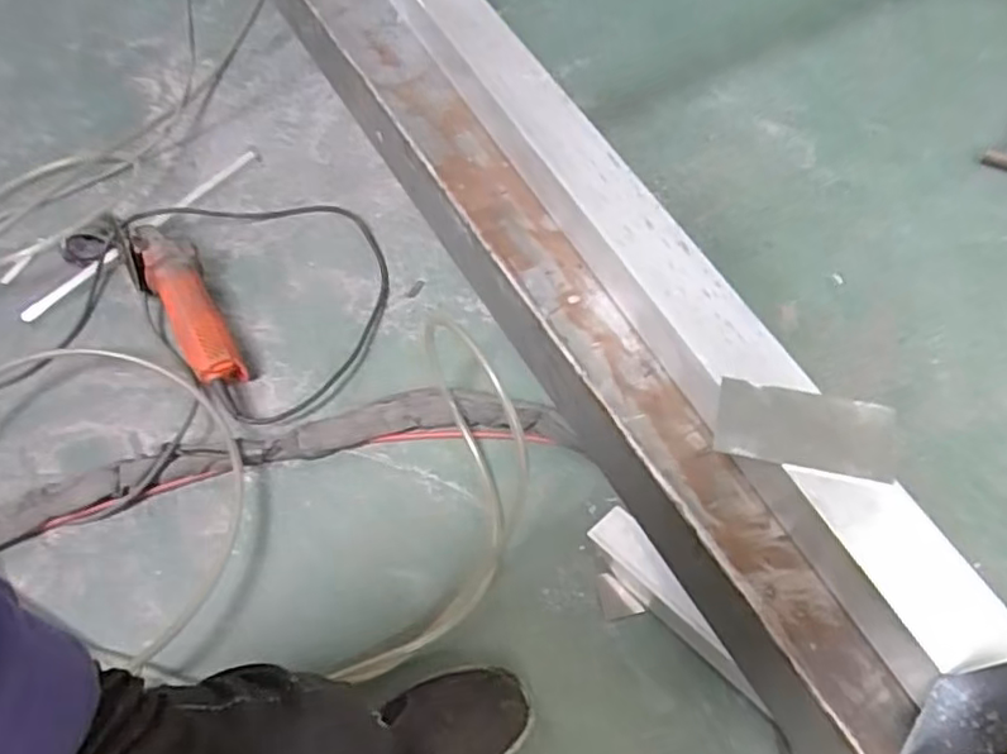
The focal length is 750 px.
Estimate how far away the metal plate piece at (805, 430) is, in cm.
44.3
